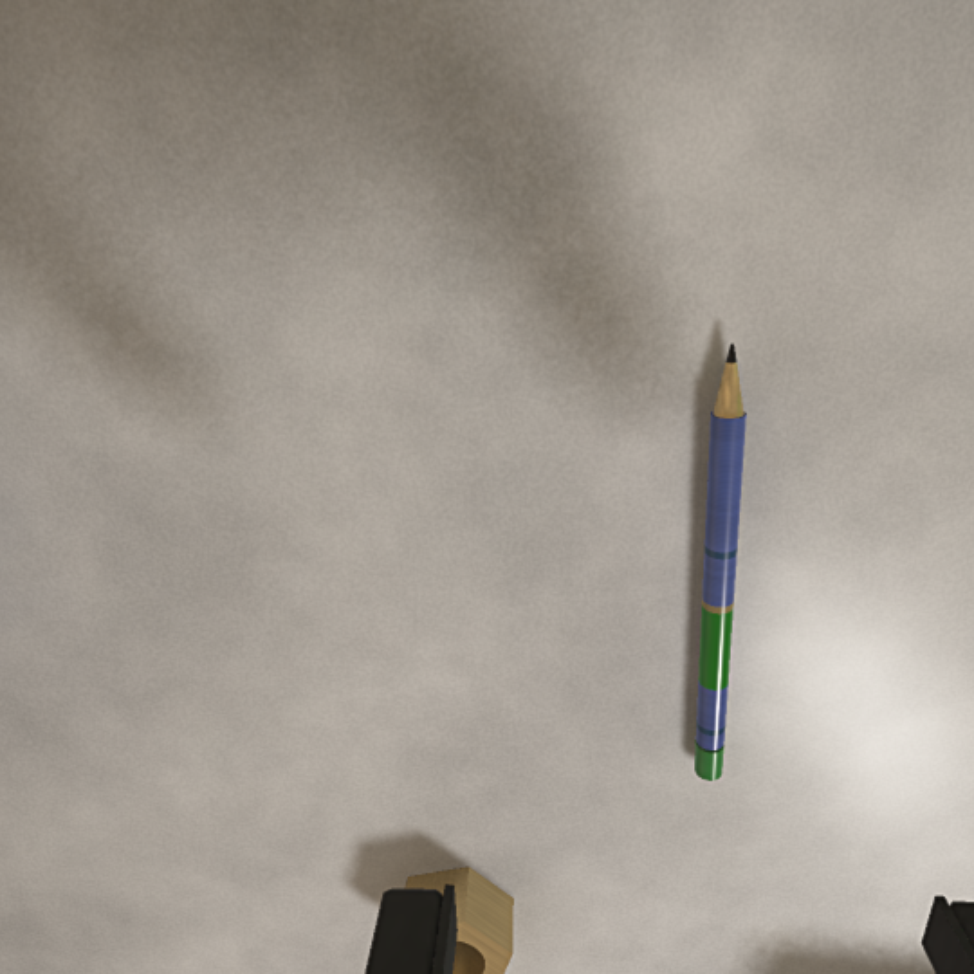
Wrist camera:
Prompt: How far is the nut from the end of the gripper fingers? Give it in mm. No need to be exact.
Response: 104

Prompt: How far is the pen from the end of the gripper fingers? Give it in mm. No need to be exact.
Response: 69

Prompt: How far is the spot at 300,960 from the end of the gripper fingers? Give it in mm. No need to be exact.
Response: 169

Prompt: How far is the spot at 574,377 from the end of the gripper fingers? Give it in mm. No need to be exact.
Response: 98

